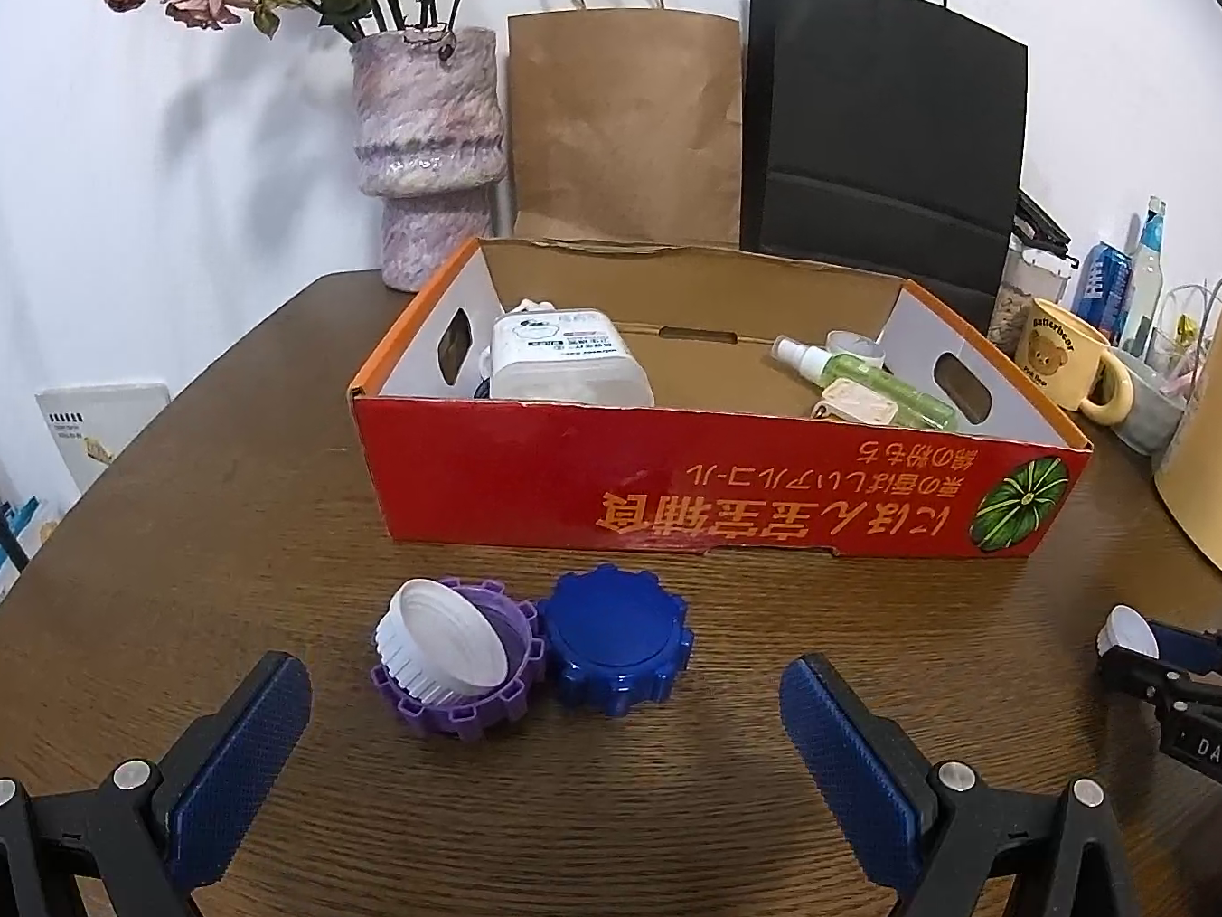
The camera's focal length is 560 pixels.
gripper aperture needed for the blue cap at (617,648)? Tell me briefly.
Best guess: 1.8 inches.
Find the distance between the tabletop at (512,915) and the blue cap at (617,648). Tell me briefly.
Best guess: 3.4 inches.
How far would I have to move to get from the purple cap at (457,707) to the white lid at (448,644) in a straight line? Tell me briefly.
About 0.7 inches, straight-line.
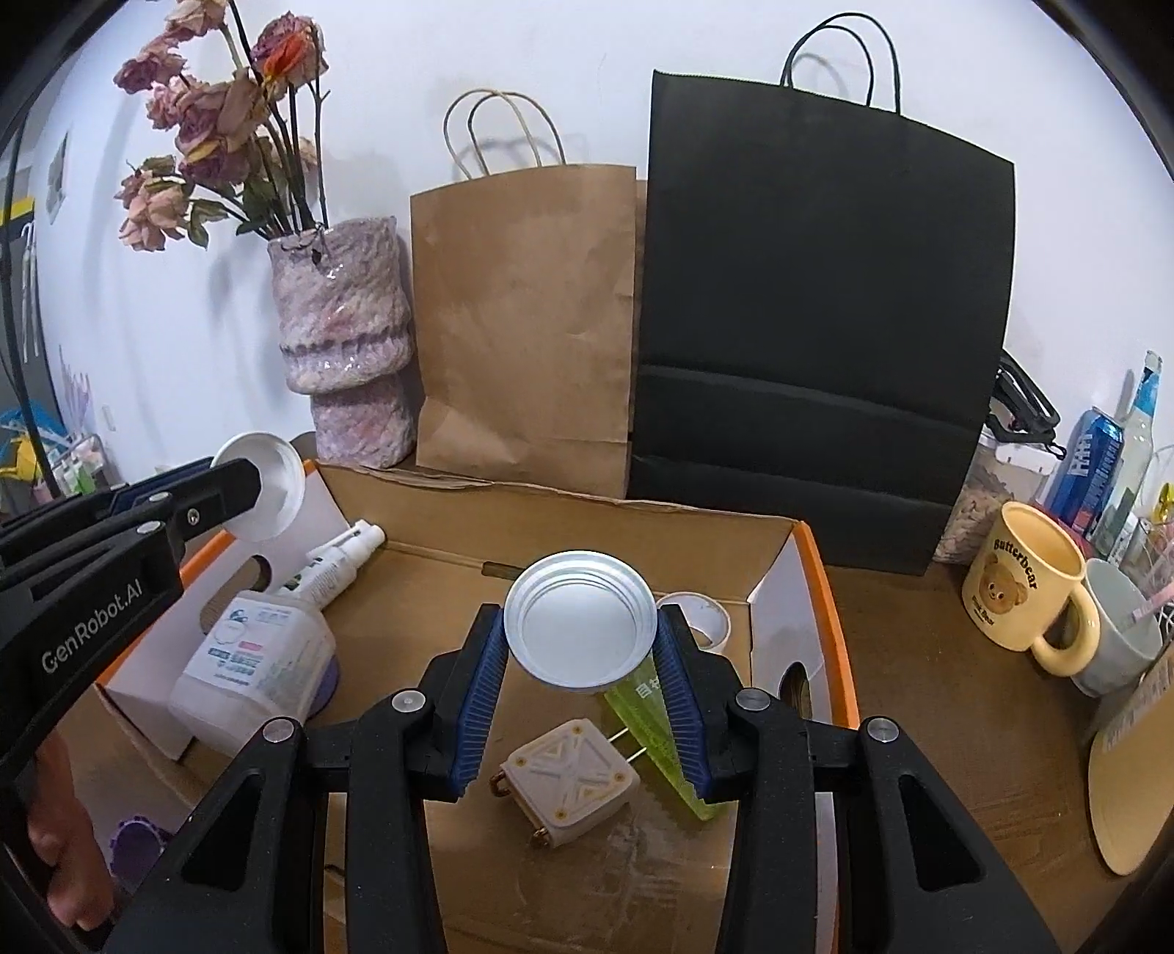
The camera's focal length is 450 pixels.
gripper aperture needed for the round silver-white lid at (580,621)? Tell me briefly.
Best guess: 1.5 inches.
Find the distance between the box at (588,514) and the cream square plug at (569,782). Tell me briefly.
Best guess: 5.7 inches.
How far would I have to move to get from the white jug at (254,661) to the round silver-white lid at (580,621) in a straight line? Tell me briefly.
About 6.0 inches, straight-line.
